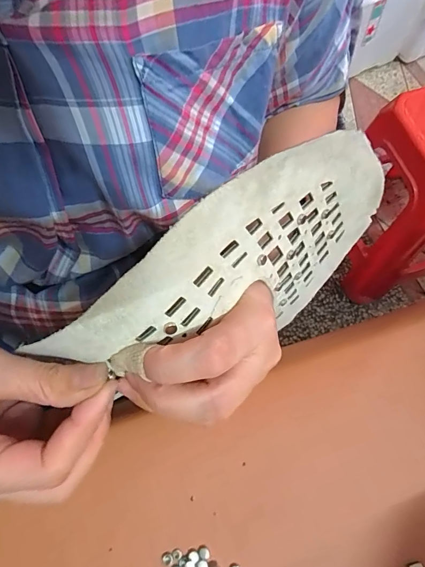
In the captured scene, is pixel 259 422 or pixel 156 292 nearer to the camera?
pixel 156 292

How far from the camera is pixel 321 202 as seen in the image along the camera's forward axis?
215 mm

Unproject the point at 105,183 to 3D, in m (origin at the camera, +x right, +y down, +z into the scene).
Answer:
(-0.058, -0.055, 0.199)

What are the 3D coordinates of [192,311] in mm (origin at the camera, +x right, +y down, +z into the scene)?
(-9, 13, 174)

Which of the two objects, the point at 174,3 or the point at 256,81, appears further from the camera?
the point at 256,81

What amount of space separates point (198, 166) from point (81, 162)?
2.64 inches

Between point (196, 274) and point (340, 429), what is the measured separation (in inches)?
6.45

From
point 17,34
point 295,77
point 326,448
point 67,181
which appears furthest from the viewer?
point 295,77

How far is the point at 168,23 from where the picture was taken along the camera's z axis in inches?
6.55

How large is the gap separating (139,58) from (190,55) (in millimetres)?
25

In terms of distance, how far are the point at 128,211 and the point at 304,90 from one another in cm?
18.3

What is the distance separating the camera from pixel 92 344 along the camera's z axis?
0.549 feet

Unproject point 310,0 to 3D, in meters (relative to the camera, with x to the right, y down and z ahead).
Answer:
(0.058, -0.169, 0.217)

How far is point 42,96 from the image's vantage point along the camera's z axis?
16.9 cm

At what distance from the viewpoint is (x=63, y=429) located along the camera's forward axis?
163 mm

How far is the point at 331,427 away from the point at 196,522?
0.353ft

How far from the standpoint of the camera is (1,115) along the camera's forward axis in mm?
175

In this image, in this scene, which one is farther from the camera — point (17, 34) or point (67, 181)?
point (67, 181)

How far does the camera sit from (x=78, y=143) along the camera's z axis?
0.604 ft

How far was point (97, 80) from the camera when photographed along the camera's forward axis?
17.0cm

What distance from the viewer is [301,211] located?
0.203 metres

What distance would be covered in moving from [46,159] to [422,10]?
1.657 metres

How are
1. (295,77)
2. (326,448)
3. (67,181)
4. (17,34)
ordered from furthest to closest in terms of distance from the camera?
1. (295,77)
2. (326,448)
3. (67,181)
4. (17,34)
